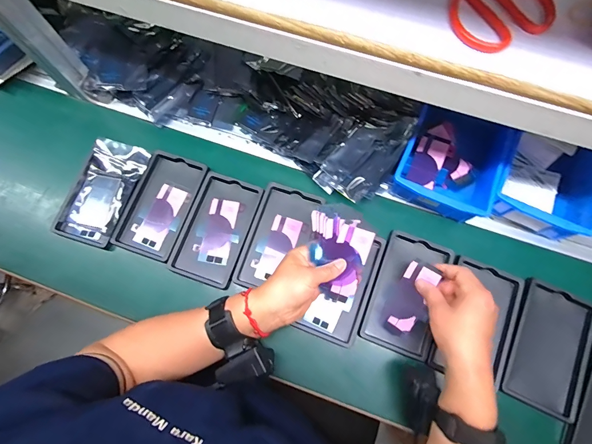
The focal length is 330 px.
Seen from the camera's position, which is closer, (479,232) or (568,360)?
(568,360)

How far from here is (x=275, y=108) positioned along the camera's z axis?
1.714 feet

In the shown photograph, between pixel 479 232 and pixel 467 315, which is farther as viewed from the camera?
pixel 479 232

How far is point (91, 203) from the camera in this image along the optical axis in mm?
498

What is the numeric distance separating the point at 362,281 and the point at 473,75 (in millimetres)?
281

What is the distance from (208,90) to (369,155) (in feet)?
0.95

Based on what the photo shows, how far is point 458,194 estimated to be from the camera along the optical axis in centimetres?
49.4

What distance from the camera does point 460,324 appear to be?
0.35 metres

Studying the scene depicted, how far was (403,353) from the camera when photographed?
17.14 inches

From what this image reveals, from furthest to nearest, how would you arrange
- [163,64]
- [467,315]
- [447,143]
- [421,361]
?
[163,64] > [447,143] > [421,361] > [467,315]

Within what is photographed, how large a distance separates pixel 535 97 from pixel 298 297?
303 mm

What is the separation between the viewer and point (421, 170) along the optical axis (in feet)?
1.61

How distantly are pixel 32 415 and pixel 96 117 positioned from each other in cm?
48.8

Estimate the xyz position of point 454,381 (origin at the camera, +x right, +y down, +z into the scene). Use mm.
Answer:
(167, 168, 342)

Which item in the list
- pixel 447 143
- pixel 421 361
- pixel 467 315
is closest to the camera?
pixel 467 315

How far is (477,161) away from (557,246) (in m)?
0.17

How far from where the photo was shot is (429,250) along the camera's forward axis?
18.65 inches

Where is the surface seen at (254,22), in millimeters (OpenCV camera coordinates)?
(-41, -200, 326)

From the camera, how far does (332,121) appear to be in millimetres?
500

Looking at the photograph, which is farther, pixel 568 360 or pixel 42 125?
pixel 42 125

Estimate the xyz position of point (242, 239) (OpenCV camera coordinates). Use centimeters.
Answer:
(-7.7, 2.5, 47.3)

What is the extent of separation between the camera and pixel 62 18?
1.948ft

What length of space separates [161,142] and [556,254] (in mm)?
649
